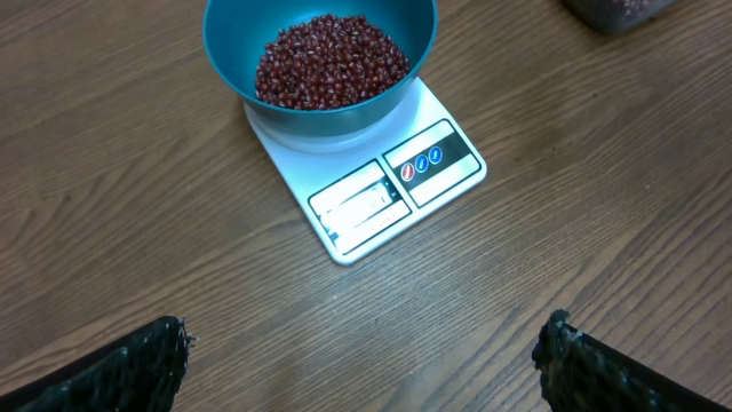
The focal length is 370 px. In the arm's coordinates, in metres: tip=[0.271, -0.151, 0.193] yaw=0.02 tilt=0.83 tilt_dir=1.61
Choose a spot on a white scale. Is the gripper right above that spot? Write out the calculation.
White scale: at (372, 177)
Where the gripper would land: (370, 350)
Error right in the image: about 0.001 m
Error up in the image: about 0.133 m
Image right, in the arm's axes = (cos(yaw), sin(yaw)) = (cos(0.02), sin(0.02)) = (1.000, 0.020)
Image up, in the arm's axes = (-sin(yaw), cos(yaw)) = (-0.020, 1.000)
Move = error right * image right + error up * image up = 0.001 * (1.000, 0.020) + 0.133 * (-0.020, 1.000) = (-0.002, 0.133) m
Goal = tip + move = (0.271, -0.151) + (-0.002, 0.133) = (0.269, -0.018) m
Distance to move = sqrt((-0.002)^2 + 0.133^2) = 0.133 m
Lined up (within 0.02 m)? 0.133 >= 0.02, so no
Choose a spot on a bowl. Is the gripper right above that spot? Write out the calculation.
Bowl: at (243, 22)
Where the gripper would land: (370, 350)
Error right in the image: about -0.103 m
Error up in the image: about 0.242 m
Image right, in the arm's axes = (cos(yaw), sin(yaw)) = (cos(0.02), sin(0.02)) = (1.000, 0.020)
Image up, in the arm's axes = (-sin(yaw), cos(yaw)) = (-0.020, 1.000)
Move = error right * image right + error up * image up = -0.103 * (1.000, 0.020) + 0.242 * (-0.020, 1.000) = (-0.108, 0.240) m
Goal = tip + move = (0.271, -0.151) + (-0.108, 0.240) = (0.163, 0.089) m
Distance to move = sqrt((-0.108)^2 + 0.240^2) = 0.263 m
Lined up (within 0.02 m)? 0.263 >= 0.02, so no
